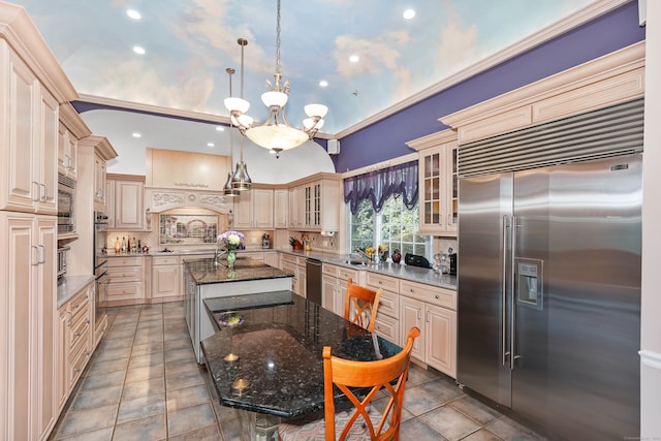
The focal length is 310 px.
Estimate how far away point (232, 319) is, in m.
2.139
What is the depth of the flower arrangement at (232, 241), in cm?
409.4
